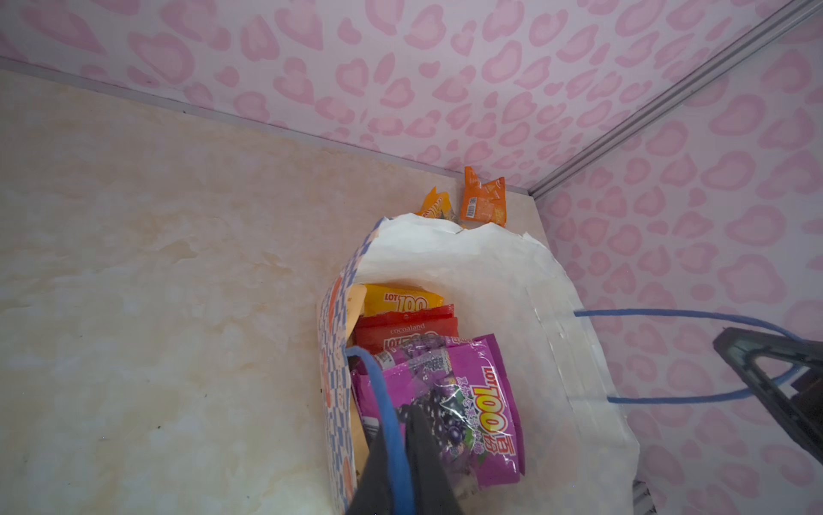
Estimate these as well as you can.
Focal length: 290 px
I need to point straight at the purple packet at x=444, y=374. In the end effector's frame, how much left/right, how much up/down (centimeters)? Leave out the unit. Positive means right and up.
(+4.6, -14.0)

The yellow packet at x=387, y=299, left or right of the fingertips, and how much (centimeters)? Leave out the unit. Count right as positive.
-1.6

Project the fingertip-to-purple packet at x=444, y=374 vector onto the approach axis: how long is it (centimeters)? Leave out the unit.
14.7

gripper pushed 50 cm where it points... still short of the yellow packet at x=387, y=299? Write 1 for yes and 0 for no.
0

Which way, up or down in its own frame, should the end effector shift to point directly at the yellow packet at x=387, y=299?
down

